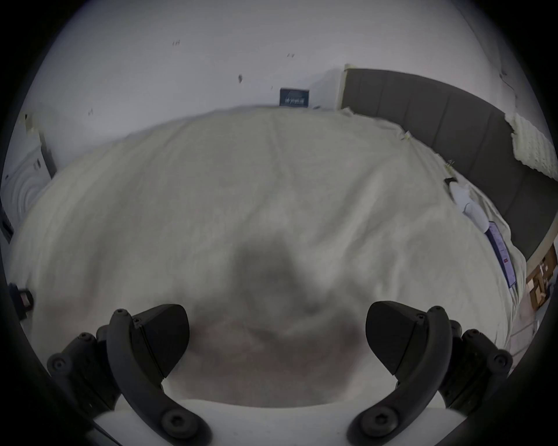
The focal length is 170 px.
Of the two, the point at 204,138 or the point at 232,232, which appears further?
the point at 204,138

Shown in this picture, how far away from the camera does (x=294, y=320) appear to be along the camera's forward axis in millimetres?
86

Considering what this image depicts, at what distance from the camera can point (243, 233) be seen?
0.415 ft

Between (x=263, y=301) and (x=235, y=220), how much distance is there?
0.232 feet

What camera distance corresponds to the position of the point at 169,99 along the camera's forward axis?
578 mm

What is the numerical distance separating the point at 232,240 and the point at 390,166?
274 mm

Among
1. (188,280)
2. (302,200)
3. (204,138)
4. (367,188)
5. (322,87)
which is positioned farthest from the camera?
(322,87)

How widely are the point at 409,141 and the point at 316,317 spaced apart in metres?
0.592

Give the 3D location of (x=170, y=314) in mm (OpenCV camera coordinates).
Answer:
(-54, 45, 62)

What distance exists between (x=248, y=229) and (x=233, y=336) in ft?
0.258

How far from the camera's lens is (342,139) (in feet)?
0.985

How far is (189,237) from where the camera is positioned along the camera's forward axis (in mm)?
120

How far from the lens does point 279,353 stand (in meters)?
0.074

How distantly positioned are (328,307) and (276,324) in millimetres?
34

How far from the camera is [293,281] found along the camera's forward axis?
0.103 metres

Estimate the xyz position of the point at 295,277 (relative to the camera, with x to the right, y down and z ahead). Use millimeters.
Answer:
(11, 36, 105)

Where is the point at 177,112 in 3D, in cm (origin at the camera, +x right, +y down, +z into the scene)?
(-55.0, -60.0, 64.5)

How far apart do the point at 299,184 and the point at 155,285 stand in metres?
0.164

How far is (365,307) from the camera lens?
9.2 cm

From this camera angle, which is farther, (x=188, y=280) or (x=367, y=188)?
(x=367, y=188)

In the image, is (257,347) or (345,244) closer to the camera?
(257,347)

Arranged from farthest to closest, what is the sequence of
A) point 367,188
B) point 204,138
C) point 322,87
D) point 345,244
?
point 322,87
point 204,138
point 367,188
point 345,244

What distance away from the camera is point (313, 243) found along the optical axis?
12.4cm
